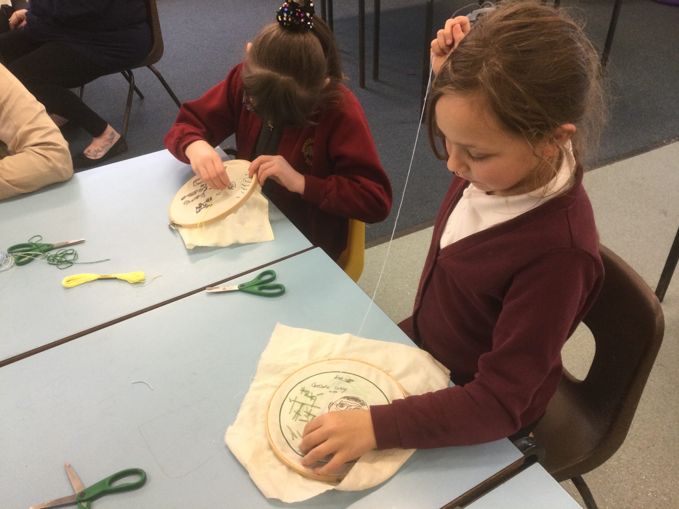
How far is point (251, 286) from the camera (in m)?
0.84
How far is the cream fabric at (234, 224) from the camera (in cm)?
96.8
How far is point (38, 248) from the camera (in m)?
0.94
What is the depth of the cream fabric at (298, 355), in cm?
68.0
